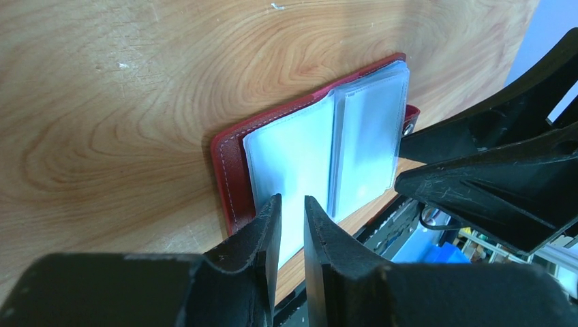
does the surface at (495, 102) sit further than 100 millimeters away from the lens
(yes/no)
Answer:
yes
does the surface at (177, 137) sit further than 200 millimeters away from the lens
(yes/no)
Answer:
no
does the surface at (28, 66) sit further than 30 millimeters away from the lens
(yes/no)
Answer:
yes
